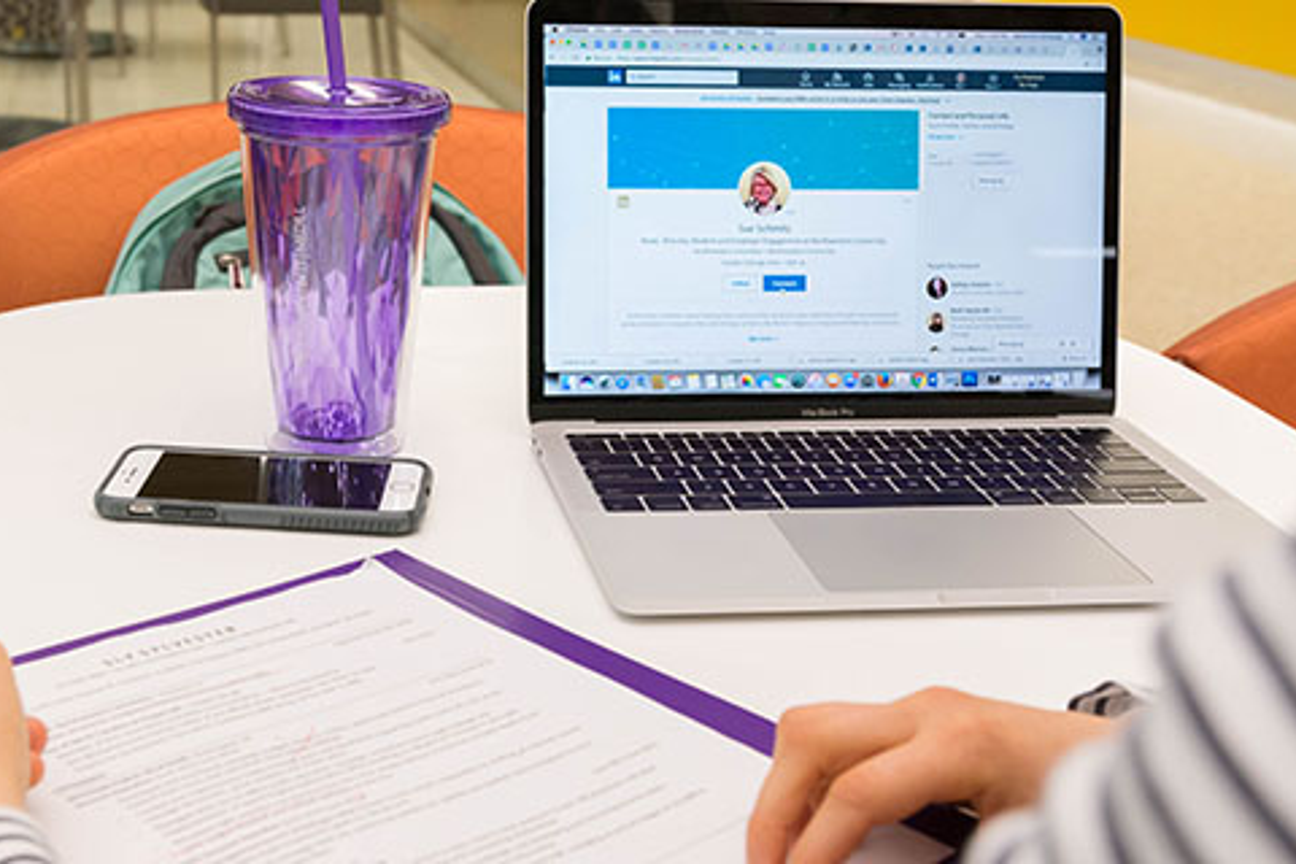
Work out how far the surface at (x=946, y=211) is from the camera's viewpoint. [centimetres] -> About 104.9 cm.
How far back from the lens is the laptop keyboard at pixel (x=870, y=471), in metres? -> About 0.997 m.
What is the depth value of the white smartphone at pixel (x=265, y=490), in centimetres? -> About 95.3 cm.
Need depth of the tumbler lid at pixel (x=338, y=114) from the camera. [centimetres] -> About 96.4 cm.
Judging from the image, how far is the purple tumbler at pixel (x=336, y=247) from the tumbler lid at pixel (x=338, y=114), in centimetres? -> About 6.0 cm.
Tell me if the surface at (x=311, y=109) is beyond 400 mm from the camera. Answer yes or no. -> Yes.
